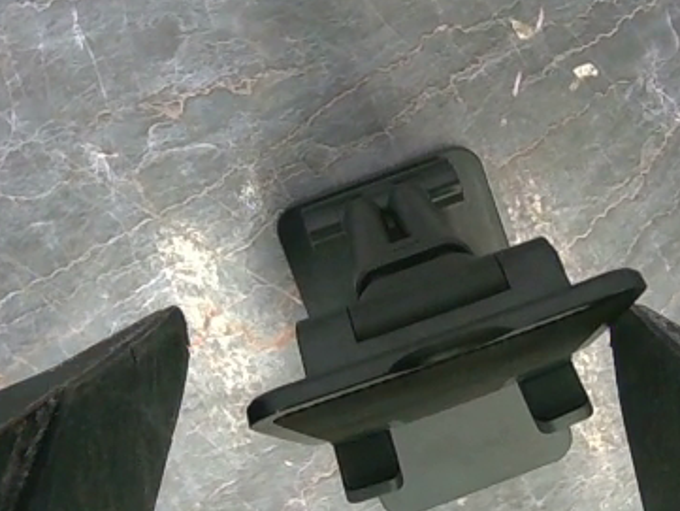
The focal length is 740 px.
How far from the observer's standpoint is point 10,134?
244 mm

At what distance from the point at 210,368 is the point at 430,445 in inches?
3.08

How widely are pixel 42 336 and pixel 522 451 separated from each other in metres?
0.165

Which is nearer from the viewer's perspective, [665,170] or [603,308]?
[603,308]

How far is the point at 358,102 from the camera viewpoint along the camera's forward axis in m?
0.241

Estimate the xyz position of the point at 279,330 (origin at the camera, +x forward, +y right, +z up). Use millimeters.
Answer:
(253, -20, -25)

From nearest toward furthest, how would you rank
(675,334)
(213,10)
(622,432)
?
(675,334) → (213,10) → (622,432)

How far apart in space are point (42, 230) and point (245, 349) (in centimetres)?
7.6

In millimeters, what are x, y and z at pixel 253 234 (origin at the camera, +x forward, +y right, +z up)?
(248, -28, 7)

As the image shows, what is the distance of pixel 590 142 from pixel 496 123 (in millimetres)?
33

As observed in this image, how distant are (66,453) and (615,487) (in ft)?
0.713

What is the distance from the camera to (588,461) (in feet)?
0.854

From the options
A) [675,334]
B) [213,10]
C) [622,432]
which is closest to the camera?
[675,334]

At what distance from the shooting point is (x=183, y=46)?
0.239m

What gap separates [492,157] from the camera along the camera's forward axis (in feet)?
0.798

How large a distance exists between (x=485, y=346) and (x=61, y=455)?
73 millimetres

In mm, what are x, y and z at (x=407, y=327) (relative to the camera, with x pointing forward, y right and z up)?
(142, 13, -14)

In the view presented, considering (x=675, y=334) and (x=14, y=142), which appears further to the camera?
(x=14, y=142)

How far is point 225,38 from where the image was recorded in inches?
9.37

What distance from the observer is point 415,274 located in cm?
15.8

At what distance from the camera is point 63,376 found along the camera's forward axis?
111mm

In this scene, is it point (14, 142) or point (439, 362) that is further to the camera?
point (14, 142)

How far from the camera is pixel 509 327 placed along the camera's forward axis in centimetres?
13.3
